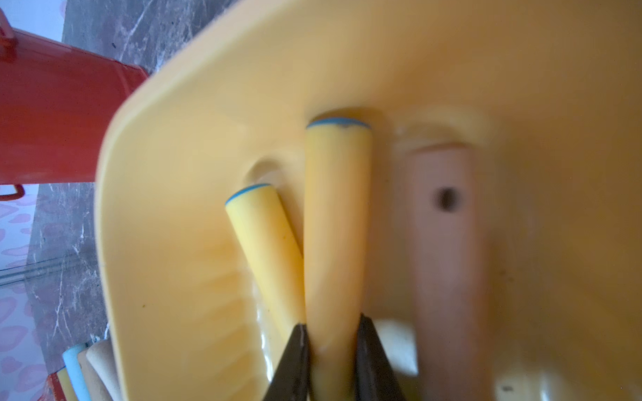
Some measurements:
Of the point at (262, 391) and the point at (91, 300), which has the smaller depth?
=> point at (262, 391)
Please determine how far apart the point at (91, 300) and the point at (208, 210) are. Report lengths in cm.
=> 37.2
Which is closer: the point at (132, 42), the point at (124, 233)?
=> point at (124, 233)
Okay, how far behind the point at (166, 134) does the point at (191, 220) sit in cm?
=> 2.7
How far does the camera sit from the point at (208, 210) in cm?
=> 11.7
I want to know how far the point at (132, 42) is from the point at (124, 233). Report lengths in cm.
=> 18.8
